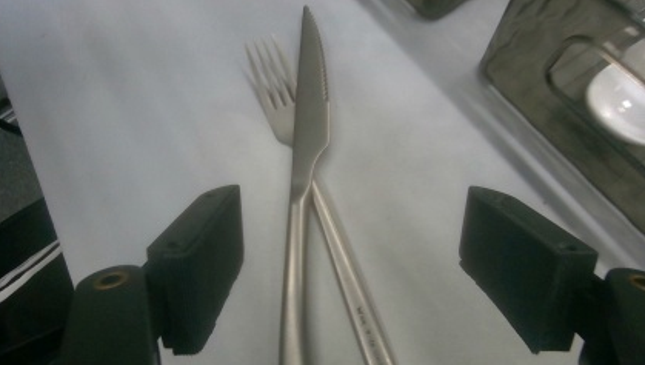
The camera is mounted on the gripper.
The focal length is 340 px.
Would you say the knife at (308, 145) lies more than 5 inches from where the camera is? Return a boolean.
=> True
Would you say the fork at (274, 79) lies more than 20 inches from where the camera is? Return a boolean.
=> False
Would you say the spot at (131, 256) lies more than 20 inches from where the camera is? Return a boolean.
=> False
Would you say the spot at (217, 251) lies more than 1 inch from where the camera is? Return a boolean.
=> True
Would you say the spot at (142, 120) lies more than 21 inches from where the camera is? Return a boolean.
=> False
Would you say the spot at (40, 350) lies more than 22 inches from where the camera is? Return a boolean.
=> False
